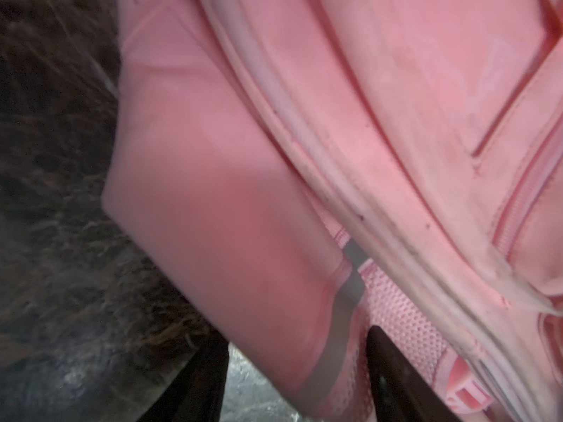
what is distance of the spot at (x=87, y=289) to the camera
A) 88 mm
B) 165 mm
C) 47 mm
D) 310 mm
A
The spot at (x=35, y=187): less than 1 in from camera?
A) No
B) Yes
A
